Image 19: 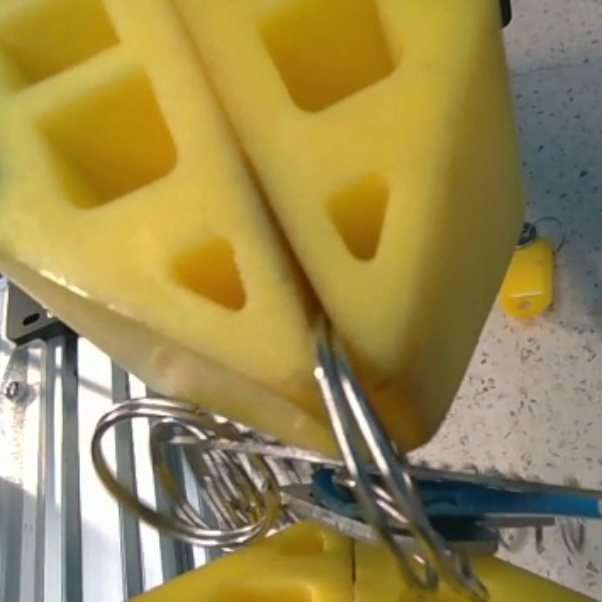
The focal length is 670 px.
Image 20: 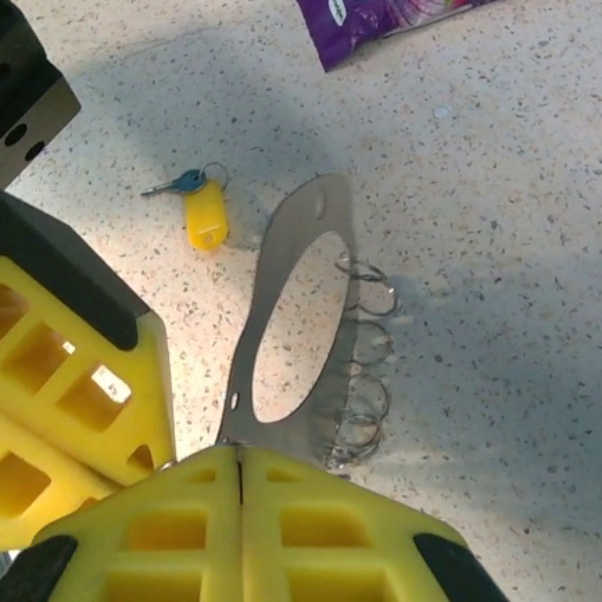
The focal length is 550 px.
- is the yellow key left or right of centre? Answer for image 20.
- Left
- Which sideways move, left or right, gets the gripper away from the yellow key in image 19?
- Left
